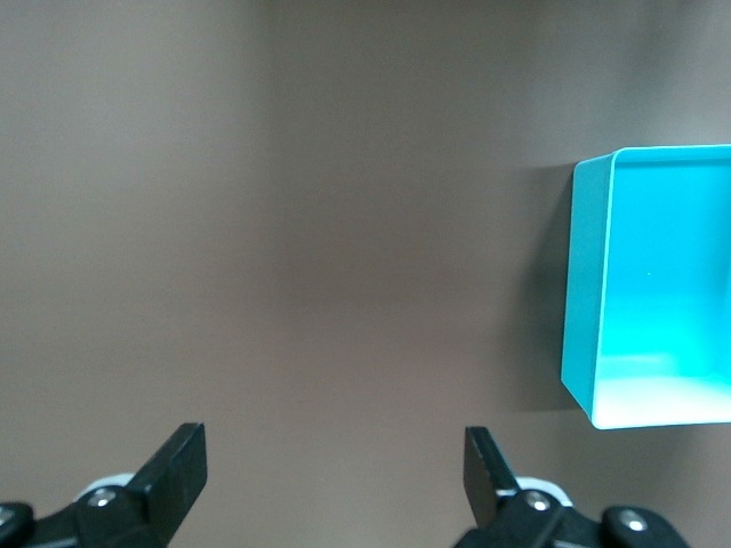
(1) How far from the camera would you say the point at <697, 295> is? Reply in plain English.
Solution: 599mm.
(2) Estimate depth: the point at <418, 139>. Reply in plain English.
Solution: Its depth is about 542mm.
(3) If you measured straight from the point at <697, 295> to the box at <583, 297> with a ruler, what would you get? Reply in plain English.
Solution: Roughly 196mm in a straight line.
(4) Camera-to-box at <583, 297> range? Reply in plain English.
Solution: Roughly 539mm from the viewpoint.
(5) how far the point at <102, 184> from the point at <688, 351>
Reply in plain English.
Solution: Best guess: 810mm.
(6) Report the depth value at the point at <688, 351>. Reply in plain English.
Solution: Approximately 615mm.
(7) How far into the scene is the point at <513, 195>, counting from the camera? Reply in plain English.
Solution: 561mm, roughly.
